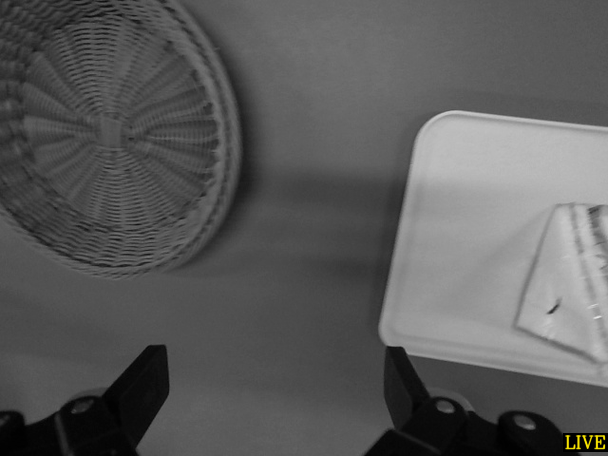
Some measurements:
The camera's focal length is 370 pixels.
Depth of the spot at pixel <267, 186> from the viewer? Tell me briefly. About 389 millimetres from the camera.
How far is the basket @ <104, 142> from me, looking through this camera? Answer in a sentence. That's 387 millimetres.
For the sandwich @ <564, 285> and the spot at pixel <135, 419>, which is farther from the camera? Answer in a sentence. The sandwich @ <564, 285> is more distant.
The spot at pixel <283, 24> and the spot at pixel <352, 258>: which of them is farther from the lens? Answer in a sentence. The spot at pixel <352, 258> is the farther one.
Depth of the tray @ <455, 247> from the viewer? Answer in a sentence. It's 384 millimetres away.
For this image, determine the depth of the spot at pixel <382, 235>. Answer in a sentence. The depth is 390 millimetres.
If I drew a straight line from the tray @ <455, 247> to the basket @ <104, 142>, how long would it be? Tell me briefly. About 385 millimetres apart.
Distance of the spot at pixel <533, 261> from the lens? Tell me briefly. 378 millimetres or so.
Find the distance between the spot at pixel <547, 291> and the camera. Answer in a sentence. The camera is 375 millimetres from the spot at pixel <547, 291>.
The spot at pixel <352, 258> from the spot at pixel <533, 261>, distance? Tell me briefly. 185 millimetres or so.
